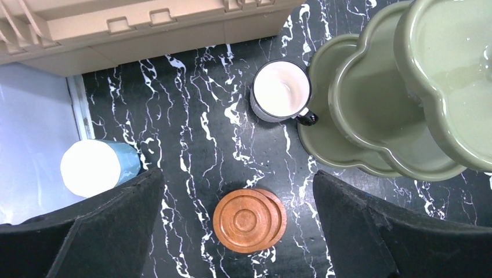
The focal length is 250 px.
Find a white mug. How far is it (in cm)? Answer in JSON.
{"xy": [281, 89], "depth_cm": 37.3}
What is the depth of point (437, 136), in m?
0.22
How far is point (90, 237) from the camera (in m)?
0.08
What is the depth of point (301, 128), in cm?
44.8
